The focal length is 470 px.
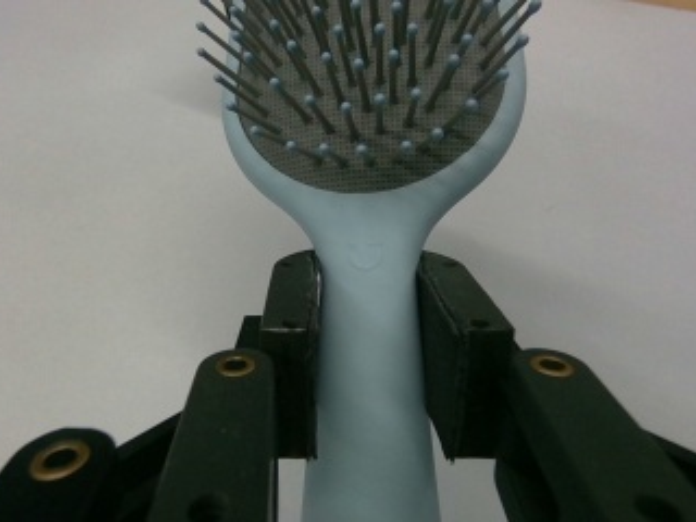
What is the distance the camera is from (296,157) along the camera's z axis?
98 mm

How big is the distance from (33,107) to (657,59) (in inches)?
14.91

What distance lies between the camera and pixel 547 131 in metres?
0.251

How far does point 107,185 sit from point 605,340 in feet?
0.762

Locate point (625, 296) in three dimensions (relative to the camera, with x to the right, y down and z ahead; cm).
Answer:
(10.6, 1.4, 18.6)

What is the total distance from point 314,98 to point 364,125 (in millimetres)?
11

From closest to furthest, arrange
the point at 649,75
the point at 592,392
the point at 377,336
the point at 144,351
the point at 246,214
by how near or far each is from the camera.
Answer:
the point at 592,392
the point at 377,336
the point at 144,351
the point at 246,214
the point at 649,75

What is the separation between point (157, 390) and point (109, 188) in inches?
4.67

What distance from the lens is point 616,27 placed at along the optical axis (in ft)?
1.033

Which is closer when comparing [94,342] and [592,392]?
[592,392]

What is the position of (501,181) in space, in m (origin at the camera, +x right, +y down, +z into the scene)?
(0.072, -0.038, 0.228)

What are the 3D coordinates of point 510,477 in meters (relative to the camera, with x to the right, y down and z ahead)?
(0.024, 0.033, 0.073)

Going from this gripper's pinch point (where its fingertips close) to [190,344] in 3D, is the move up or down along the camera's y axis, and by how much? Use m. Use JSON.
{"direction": "down", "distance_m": 0.023}

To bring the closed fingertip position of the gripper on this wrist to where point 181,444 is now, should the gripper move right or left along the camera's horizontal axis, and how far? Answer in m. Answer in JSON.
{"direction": "left", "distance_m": 0.022}

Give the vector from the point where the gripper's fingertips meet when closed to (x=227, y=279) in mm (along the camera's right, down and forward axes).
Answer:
(-53, -1, 82)

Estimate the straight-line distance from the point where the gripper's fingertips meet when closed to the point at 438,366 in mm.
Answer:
33

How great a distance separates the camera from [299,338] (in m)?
0.075

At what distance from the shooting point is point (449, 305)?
0.082 metres

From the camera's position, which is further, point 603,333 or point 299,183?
point 603,333

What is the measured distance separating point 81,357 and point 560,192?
21.6 centimetres

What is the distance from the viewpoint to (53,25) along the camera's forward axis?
34.8 centimetres

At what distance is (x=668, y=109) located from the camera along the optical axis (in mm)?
259

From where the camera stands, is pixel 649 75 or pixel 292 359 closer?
pixel 292 359

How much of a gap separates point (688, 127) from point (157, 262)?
0.271 meters

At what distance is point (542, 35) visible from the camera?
31.2cm

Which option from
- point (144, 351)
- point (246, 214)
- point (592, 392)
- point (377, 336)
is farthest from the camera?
point (246, 214)

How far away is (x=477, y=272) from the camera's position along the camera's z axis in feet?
0.638
